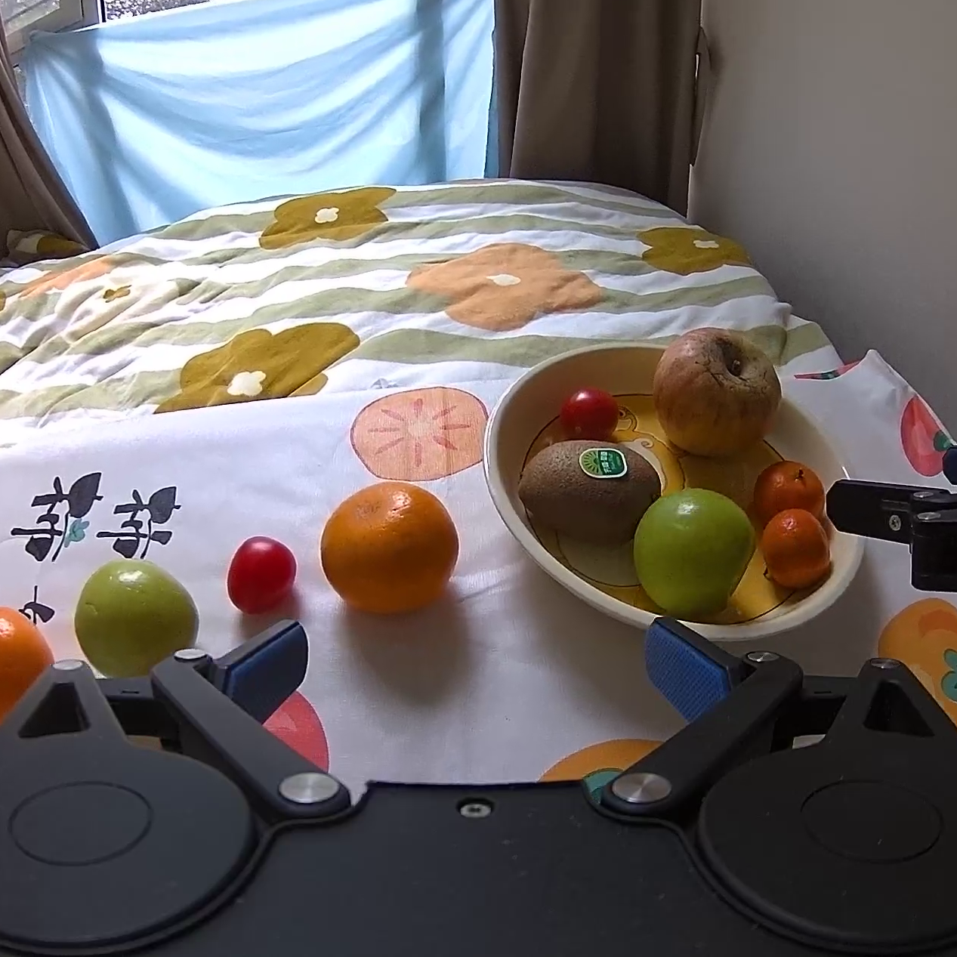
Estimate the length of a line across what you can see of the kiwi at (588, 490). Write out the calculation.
Physical span: about 4.6 cm
Endpoints: (577, 540), (600, 441)
Span in the image = sqrt((600 - 577)^2 + (540 - 441)^2) = 102 px
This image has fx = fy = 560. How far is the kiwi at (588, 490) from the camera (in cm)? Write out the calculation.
Depth = focal length * physical span / span in the image = 560 * 4.6 / 102 = 25.3 cm
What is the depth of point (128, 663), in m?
0.191
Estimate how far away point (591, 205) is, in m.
1.045
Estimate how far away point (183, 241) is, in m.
0.989
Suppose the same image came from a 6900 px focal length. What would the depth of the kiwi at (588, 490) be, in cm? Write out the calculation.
Depth = focal length * physical span / span in the image = 6900 * 4.6 / 102 = 311.2 cm
